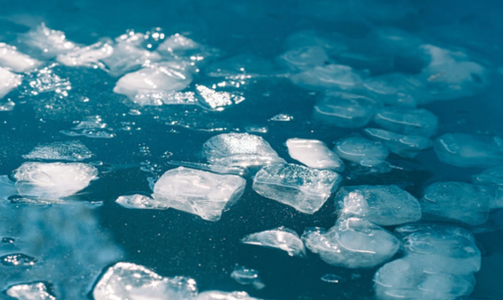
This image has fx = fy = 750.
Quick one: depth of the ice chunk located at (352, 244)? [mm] 385 millimeters
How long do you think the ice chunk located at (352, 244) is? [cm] 5.0 centimeters
